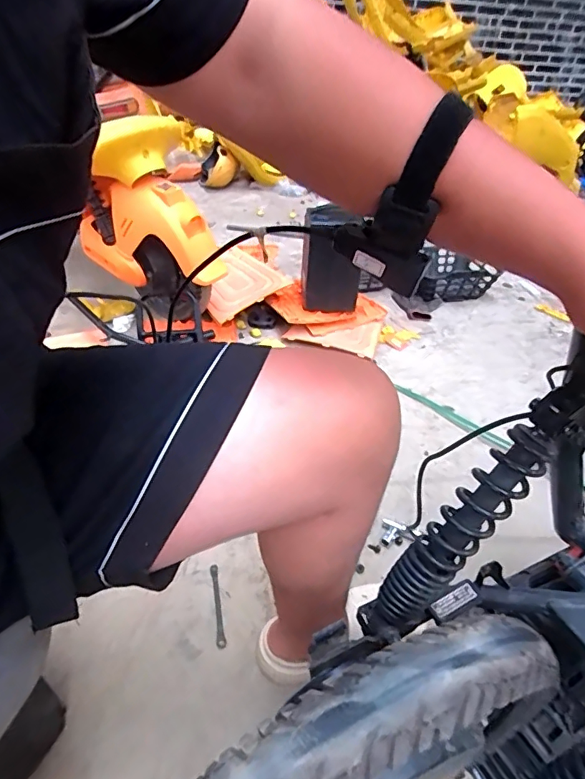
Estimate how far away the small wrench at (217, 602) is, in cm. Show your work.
Edges: (214, 564), (221, 649)
Physical size parallel to the image plane ≈ 14.1 cm
Size in pixels = √((221 - 214)² + (649 - 564)²) = 85 px
Focal length ≈ 490 px
Depth = focal length · physical size / size in pixels = 490 · 14.1 / 85 = 81.3 cm
